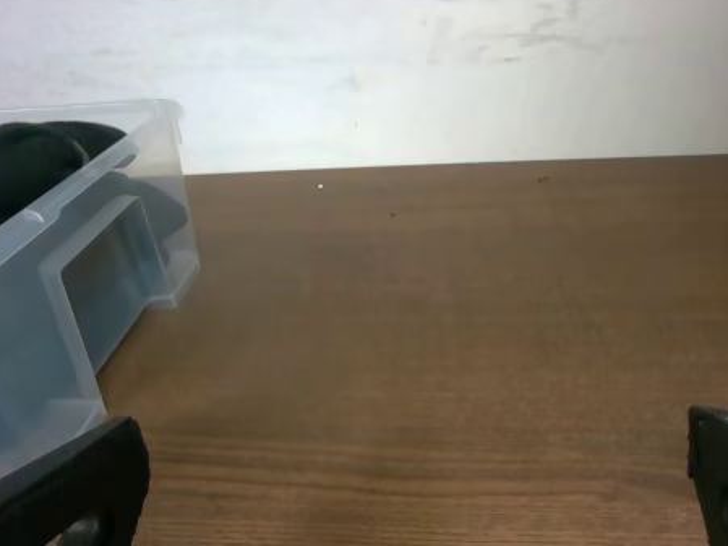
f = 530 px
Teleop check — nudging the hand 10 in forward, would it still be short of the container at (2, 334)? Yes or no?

no

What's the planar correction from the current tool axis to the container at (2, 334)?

left 7.1 in; down 2.4 in

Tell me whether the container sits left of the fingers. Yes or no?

yes

